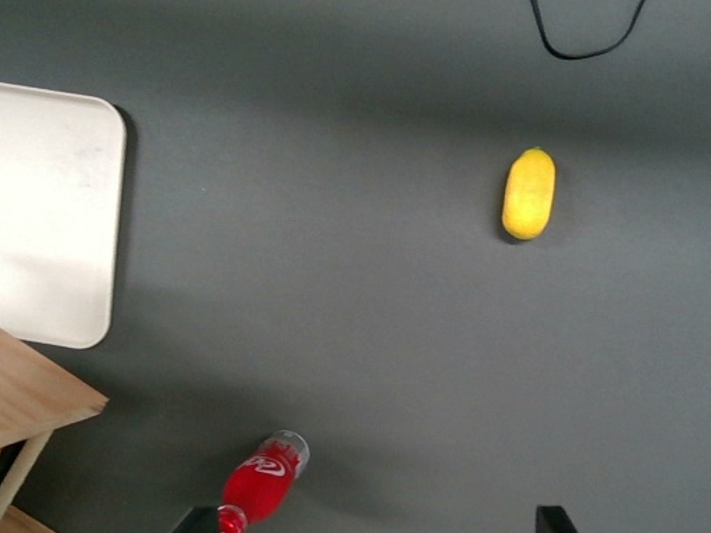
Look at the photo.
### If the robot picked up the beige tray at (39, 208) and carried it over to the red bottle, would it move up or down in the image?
down

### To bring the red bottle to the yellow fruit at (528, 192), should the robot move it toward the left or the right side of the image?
right

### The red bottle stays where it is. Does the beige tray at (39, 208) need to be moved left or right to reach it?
right

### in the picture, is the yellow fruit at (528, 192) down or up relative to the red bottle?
up

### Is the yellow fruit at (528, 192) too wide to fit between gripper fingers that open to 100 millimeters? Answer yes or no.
no

